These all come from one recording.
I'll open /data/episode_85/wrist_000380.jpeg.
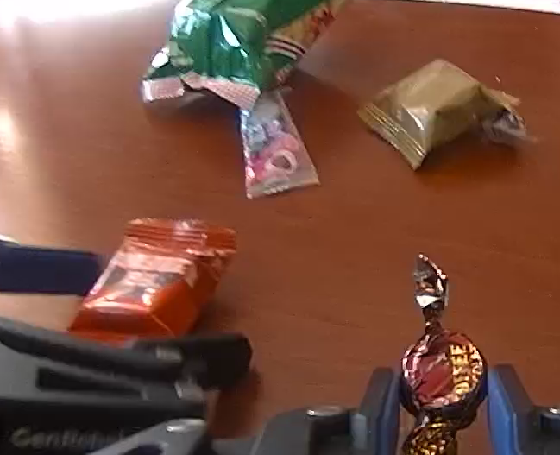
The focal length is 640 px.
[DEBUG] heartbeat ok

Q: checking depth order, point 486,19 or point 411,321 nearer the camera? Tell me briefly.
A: Point 411,321 is closest.
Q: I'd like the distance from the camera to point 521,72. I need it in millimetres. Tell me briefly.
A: Estimated at 381mm.
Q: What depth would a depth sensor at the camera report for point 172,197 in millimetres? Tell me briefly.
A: Around 329mm.
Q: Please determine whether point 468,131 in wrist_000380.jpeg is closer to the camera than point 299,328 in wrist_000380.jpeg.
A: No.
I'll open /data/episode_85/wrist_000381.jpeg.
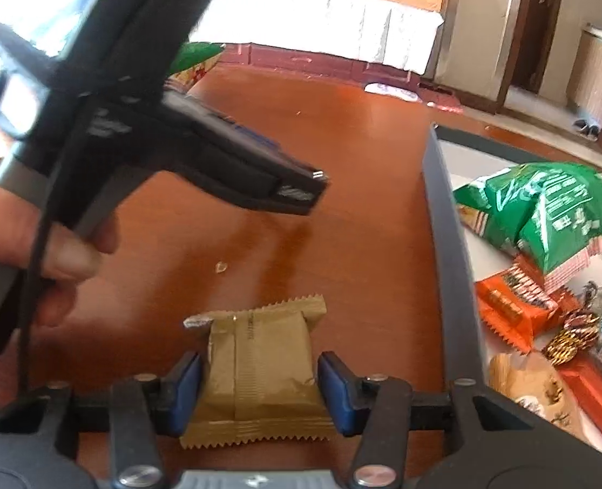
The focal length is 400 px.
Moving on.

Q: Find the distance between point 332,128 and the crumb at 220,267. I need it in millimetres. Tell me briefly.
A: Approximately 230mm.
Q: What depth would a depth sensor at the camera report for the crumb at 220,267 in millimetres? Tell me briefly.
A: Approximately 226mm.
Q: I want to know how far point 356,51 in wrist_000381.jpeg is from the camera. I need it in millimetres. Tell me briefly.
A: 1766mm.
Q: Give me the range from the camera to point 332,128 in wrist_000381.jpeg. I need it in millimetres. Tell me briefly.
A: 397mm.
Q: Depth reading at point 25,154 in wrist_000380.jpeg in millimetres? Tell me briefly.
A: The depth is 397mm.
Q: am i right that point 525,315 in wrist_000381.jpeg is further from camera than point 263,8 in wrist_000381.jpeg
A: No.
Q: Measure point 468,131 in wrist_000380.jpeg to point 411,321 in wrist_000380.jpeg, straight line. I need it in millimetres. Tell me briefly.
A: ~142mm
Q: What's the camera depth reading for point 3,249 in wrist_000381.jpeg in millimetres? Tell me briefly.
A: About 102mm from the camera.
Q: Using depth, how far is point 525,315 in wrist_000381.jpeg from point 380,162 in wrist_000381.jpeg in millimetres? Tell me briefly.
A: Just about 200mm.
